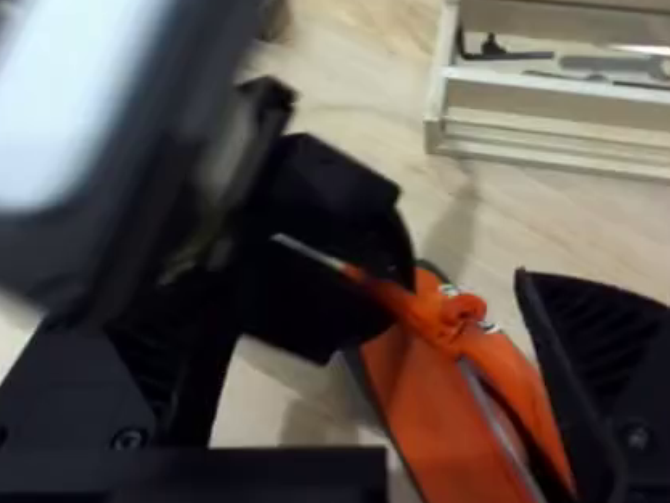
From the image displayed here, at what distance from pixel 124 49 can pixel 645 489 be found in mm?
108

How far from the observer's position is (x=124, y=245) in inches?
3.37

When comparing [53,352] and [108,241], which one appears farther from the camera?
[53,352]

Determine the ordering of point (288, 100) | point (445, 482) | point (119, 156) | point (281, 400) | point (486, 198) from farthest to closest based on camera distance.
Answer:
point (486, 198), point (281, 400), point (445, 482), point (288, 100), point (119, 156)

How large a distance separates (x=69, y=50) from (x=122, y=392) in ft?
0.23

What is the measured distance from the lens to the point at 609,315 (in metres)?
0.14

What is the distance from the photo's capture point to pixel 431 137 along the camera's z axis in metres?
0.39

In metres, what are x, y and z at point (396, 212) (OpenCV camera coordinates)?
(0.028, -0.017, 0.263)

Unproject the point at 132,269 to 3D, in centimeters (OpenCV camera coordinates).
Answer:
(-2.9, 0.2, 8.8)

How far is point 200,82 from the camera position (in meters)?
0.09

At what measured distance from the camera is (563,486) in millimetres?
243

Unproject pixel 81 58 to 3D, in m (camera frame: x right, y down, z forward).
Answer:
(-0.035, -0.027, 0.084)

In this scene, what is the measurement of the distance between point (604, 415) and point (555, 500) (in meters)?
0.16

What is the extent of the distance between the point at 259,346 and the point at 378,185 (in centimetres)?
16.6

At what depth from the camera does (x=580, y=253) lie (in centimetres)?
36.8

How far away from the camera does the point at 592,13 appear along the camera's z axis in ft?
1.26

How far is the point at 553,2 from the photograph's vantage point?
0.38m

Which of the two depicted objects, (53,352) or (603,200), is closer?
(53,352)

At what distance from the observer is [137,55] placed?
8.3 centimetres

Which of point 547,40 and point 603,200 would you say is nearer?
point 603,200

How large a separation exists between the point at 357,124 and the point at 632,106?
0.608 feet

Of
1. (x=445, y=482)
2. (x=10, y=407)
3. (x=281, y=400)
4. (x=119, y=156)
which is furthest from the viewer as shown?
(x=281, y=400)

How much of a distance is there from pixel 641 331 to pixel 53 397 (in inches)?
5.12
